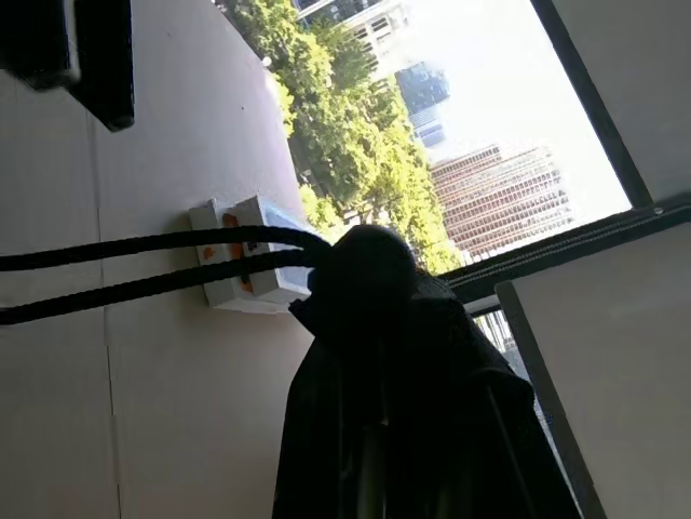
[request] How far is the spot at pixel (335, 383) from where the picture was taken? A rough figure will do.
[reply] 0.07 m
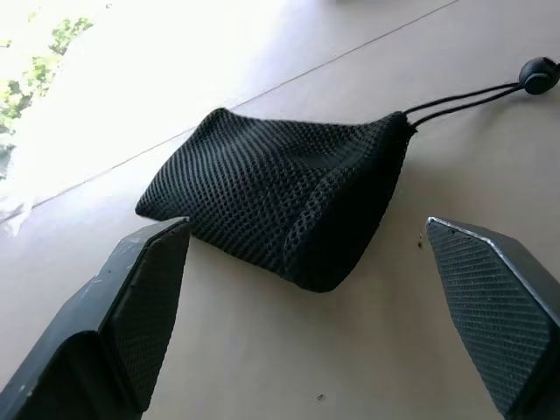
[request] How far is the spot at pixel (357, 267) from where the picture was taken? A rough figure will do.
[reply] 0.15 m
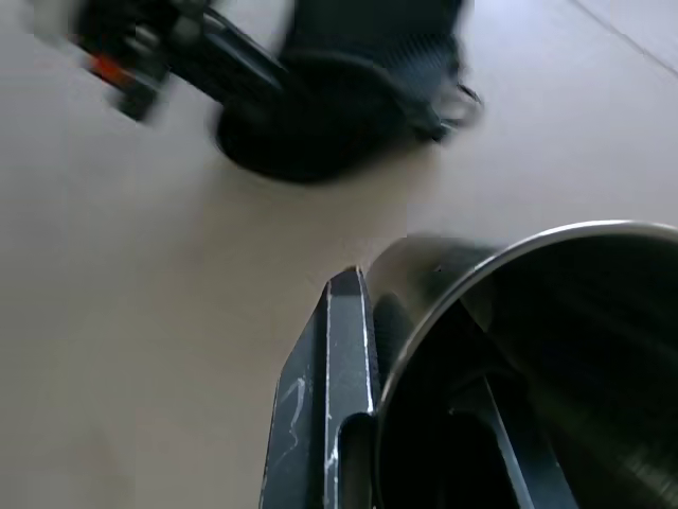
[request] How far is the spot at pixel (320, 183) from where the picture was taken? A rough figure will do.
[reply] 0.21 m
